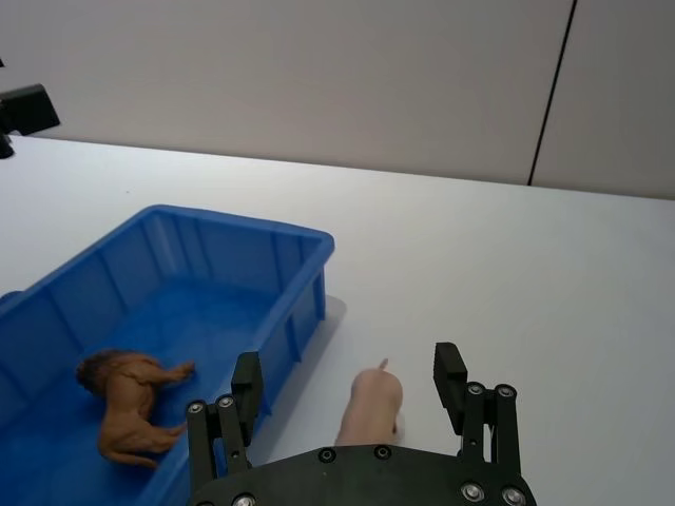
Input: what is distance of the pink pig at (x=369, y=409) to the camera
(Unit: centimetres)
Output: 22.1
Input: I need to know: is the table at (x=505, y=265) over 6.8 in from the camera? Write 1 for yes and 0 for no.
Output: 1
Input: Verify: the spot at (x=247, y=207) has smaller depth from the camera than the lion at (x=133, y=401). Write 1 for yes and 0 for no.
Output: 0
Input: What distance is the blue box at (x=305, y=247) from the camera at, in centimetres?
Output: 32.6
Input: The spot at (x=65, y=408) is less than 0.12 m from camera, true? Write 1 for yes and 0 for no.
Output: 0
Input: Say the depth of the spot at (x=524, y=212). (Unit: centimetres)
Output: 46.9
